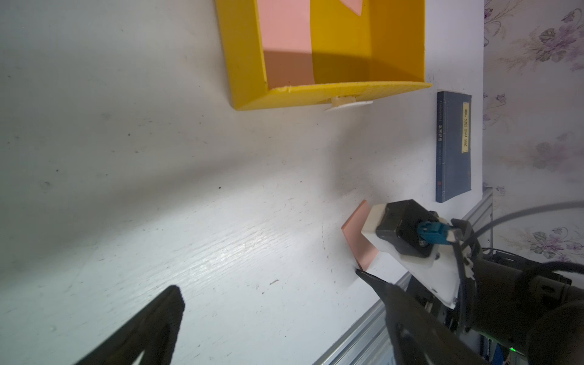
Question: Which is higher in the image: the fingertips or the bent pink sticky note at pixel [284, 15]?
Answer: the bent pink sticky note at pixel [284, 15]

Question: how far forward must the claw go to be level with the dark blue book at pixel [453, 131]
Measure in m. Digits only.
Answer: 0.318

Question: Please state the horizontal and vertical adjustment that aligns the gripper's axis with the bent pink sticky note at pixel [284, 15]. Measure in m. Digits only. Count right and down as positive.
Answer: -0.003, -0.128

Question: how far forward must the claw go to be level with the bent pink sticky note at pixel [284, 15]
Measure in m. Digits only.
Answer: 0.160

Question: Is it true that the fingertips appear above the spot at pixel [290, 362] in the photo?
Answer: yes

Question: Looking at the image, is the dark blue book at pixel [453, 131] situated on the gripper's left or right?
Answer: right

